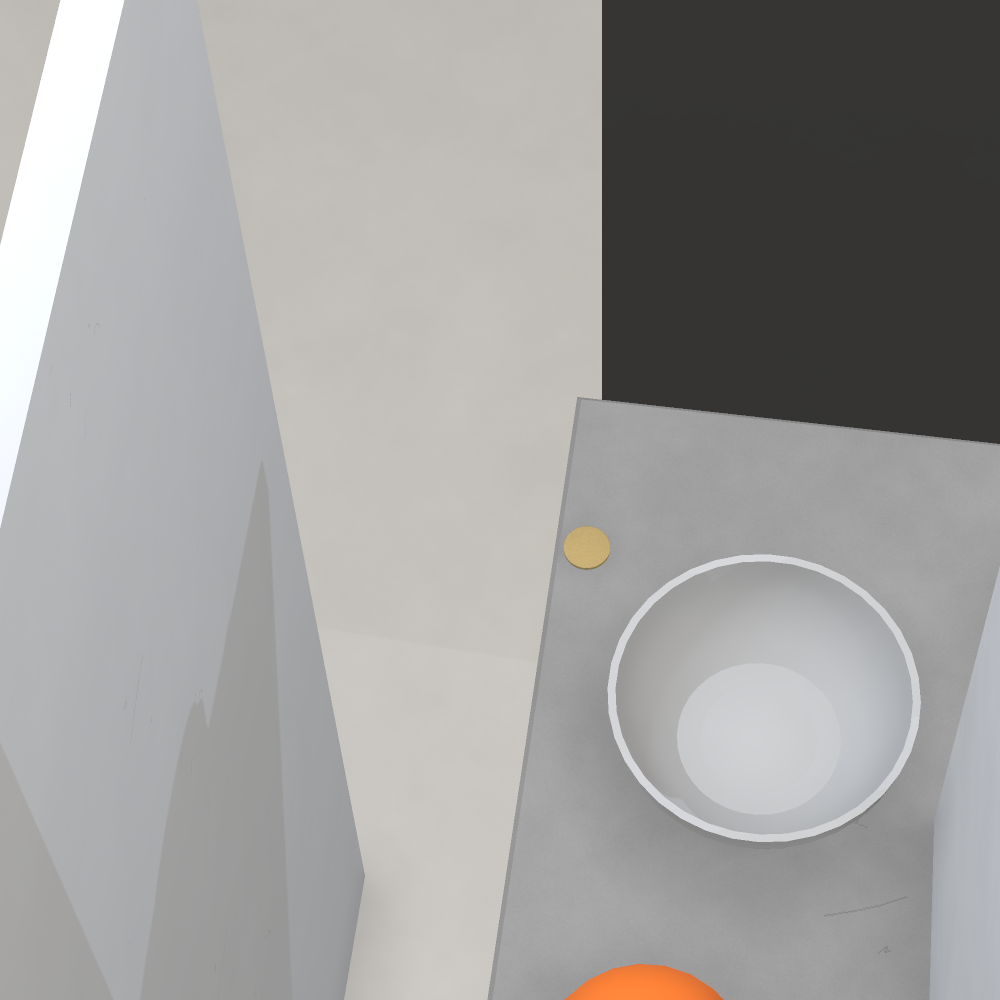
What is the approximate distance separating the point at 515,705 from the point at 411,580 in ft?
0.35

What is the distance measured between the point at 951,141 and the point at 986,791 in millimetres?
451

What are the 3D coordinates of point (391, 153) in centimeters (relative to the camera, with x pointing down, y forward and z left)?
(-23.2, 214.1, 7.3)

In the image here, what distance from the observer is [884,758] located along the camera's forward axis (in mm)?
1212

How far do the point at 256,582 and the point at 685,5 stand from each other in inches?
12.13

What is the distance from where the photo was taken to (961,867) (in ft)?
3.59

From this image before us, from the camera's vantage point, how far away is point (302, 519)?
6.628 ft

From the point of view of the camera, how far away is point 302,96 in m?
2.16

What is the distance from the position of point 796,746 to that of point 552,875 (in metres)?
0.11

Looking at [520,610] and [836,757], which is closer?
[836,757]

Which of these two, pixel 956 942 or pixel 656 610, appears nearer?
pixel 956 942

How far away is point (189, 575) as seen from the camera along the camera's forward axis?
1.23 m

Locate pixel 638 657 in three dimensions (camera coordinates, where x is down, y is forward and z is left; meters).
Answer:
(0.060, 1.227, -0.053)

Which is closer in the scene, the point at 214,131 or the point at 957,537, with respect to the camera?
the point at 214,131

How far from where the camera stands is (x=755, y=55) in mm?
1359

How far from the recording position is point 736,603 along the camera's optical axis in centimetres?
124.3

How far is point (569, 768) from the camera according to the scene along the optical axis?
48.85 inches

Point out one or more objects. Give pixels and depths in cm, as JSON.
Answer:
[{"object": "coin", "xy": [586, 547], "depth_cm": 128.1}]
